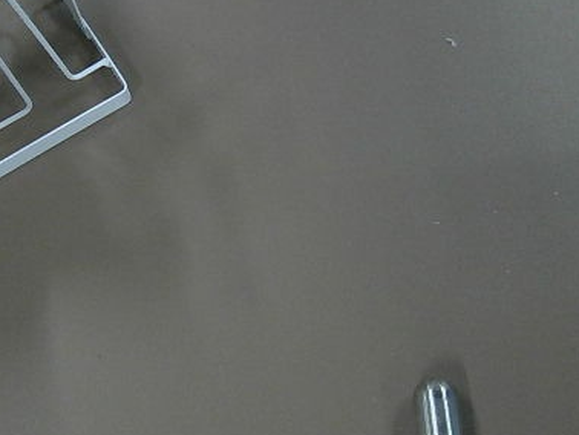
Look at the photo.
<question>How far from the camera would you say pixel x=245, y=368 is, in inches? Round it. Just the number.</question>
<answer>16</answer>
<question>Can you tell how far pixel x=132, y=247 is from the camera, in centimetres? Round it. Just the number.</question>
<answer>42</answer>
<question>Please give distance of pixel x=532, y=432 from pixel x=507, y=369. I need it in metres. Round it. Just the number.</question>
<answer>0.04</answer>
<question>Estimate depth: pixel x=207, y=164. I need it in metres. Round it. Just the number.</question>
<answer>0.44</answer>
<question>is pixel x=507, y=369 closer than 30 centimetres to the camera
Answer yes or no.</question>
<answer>No</answer>
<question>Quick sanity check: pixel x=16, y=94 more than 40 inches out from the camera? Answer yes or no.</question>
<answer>No</answer>
